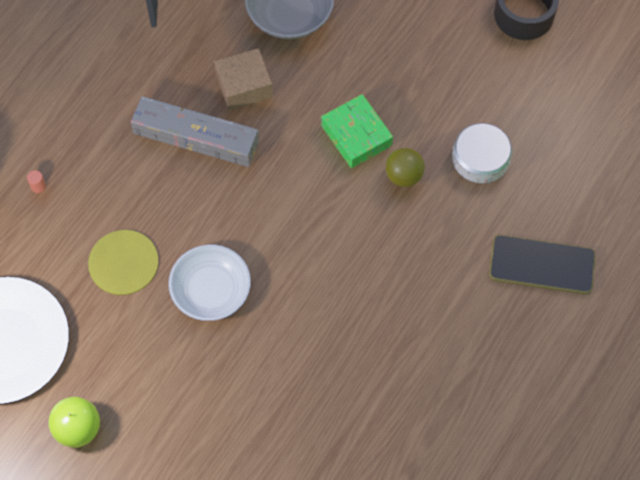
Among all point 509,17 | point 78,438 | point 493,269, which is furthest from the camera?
point 509,17

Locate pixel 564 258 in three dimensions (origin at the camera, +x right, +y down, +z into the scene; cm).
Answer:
(34.7, 2.6, 192.6)

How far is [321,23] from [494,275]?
0.47 meters

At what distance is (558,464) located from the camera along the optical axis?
1.81 meters

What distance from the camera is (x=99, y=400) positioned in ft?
6.07

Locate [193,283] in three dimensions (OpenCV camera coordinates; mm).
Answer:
(-179, 61, 1915)

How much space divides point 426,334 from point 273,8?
0.58 m

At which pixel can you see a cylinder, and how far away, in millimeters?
(36,181), 1950 millimeters

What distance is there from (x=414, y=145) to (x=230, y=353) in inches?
16.47

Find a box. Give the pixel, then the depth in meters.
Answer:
[195, 131], 1.975 meters

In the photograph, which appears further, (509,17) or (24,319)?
(509,17)

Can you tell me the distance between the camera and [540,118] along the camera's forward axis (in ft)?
6.65

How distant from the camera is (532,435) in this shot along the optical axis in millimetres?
1830

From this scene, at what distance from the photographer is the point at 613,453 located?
1820 mm

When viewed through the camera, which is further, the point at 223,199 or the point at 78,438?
the point at 223,199

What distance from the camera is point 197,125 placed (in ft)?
6.49

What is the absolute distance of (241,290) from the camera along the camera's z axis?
1.90 metres

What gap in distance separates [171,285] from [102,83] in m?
0.36

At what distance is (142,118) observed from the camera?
78.10 inches
